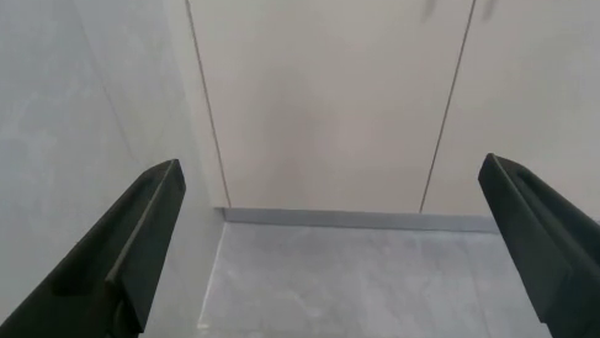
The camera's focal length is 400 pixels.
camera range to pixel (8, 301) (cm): 31.9
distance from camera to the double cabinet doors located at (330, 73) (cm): 58.3
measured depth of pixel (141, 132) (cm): 50.8
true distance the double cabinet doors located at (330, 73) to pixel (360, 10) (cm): 9.4
